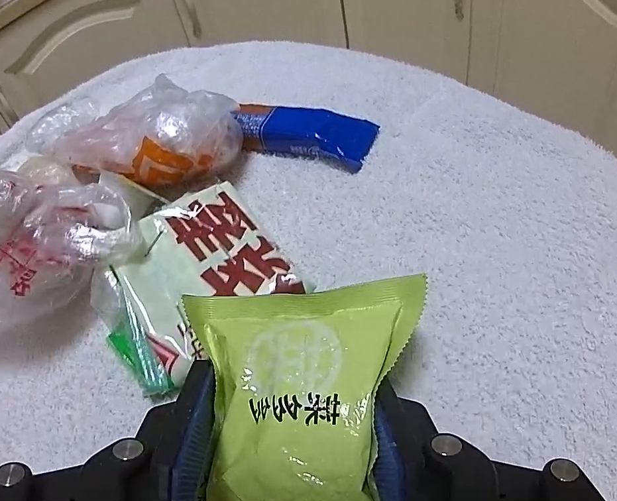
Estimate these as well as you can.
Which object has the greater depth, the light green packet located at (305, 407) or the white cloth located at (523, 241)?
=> white cloth
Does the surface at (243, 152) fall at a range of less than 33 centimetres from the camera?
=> yep
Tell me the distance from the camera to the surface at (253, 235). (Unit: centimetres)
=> 14.7
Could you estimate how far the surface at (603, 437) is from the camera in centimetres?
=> 8.7
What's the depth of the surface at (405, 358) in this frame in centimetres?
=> 12.0
